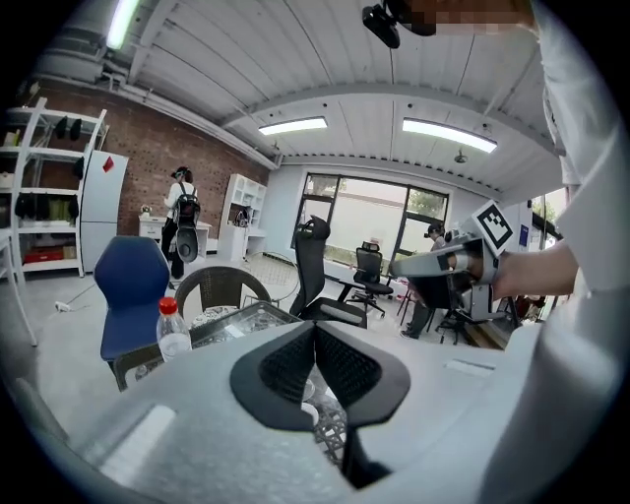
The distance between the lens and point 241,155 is 2.979 meters.
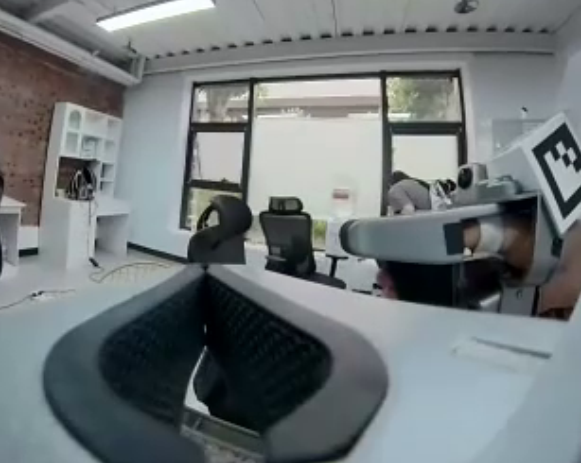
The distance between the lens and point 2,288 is 1.725 meters.
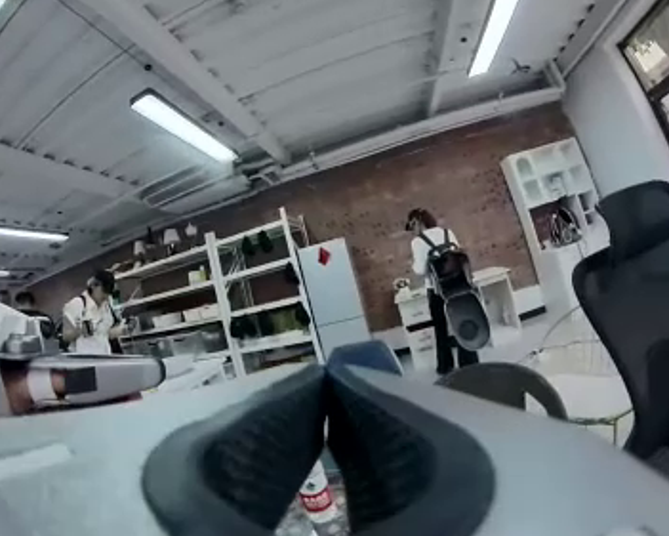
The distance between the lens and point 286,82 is 2.158 meters.
